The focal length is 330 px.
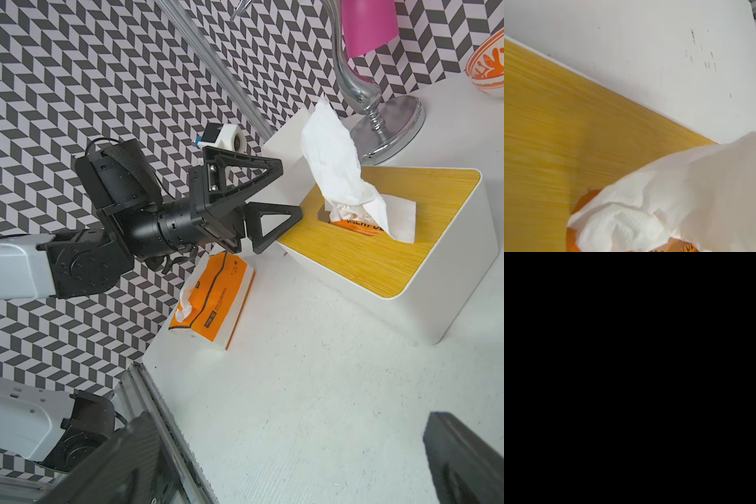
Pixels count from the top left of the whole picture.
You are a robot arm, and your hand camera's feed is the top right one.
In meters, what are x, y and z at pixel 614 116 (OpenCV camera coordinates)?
(-0.006, -0.004, 0.159)

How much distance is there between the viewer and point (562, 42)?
288 mm

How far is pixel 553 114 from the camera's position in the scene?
132 millimetres

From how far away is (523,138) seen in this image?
121mm

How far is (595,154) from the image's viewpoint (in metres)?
0.145

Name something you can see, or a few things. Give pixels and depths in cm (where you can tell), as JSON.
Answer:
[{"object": "tissue", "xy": [722, 206]}, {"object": "yellow wooden lid", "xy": [518, 154], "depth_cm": 11.8}]

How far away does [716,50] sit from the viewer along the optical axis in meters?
0.549

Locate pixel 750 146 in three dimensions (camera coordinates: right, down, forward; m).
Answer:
(0.043, 0.007, 0.113)

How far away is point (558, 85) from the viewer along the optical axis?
0.137 meters

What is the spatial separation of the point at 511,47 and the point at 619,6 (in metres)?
0.261

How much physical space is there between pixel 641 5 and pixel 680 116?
139 millimetres

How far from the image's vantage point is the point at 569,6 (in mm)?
306

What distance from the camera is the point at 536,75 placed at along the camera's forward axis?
0.130 metres
